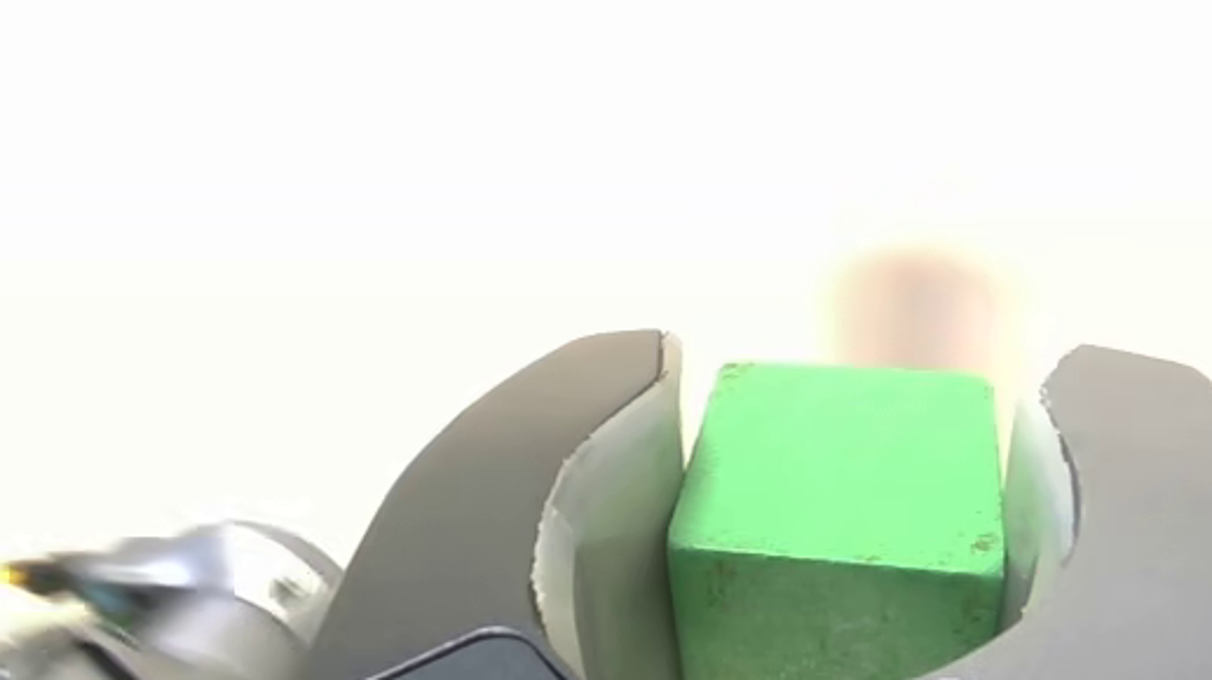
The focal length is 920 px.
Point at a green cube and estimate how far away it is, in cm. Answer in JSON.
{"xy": [838, 517], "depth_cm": 10.7}
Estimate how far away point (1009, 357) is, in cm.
30.1
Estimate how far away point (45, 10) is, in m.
0.293
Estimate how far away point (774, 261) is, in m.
0.297
